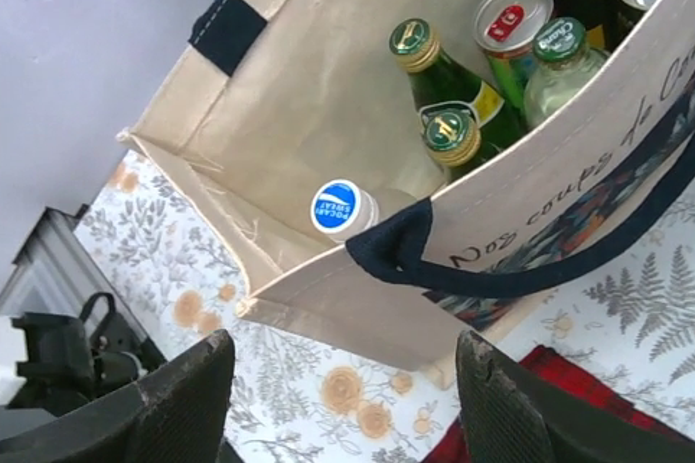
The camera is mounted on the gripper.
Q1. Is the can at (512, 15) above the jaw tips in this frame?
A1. yes

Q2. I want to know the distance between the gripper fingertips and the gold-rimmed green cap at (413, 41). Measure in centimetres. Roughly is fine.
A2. 23

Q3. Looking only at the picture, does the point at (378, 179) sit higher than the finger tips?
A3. yes

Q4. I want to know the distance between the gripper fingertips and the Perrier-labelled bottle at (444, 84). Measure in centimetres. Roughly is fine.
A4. 25

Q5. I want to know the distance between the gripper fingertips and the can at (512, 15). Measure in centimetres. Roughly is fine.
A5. 29

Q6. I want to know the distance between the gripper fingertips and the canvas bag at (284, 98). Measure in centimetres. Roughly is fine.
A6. 24

